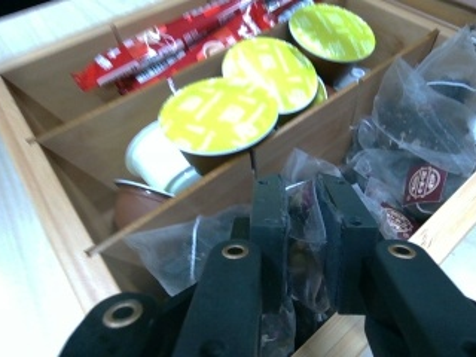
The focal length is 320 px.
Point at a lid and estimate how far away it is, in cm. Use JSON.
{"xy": [219, 115], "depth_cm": 14.0}
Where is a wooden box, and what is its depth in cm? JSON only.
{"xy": [67, 128], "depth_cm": 14.8}
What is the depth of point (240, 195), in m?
0.15
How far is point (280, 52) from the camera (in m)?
0.18
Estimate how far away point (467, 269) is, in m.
0.18
